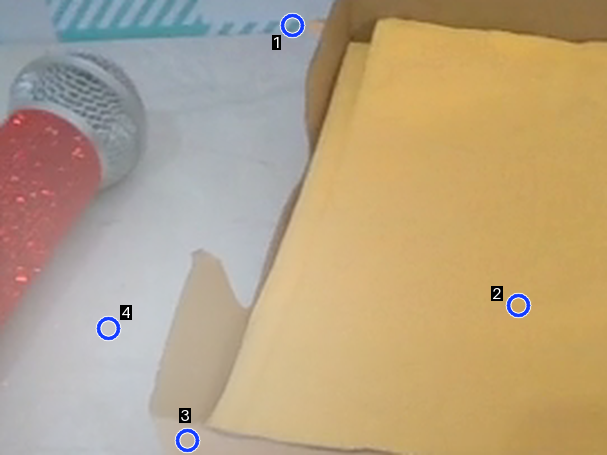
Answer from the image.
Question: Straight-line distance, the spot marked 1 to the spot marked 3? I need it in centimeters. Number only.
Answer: 35

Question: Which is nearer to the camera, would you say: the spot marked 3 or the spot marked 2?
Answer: spot marked 3

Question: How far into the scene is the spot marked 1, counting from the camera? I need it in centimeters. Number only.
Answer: 48

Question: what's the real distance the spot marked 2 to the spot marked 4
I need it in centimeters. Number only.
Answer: 13

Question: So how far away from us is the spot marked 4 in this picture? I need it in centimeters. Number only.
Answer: 28

